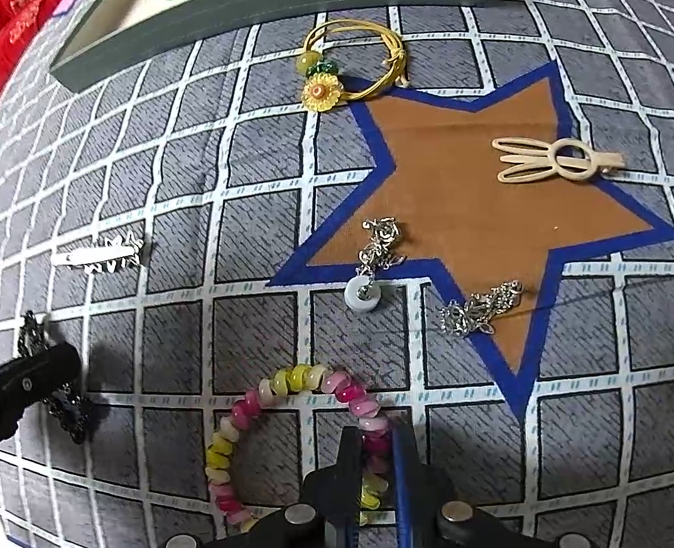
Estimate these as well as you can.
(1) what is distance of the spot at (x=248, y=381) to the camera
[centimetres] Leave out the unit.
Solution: 13.7
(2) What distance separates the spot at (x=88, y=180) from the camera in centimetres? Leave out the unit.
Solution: 19.1
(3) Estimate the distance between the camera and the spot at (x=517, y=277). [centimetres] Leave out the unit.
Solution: 12.7
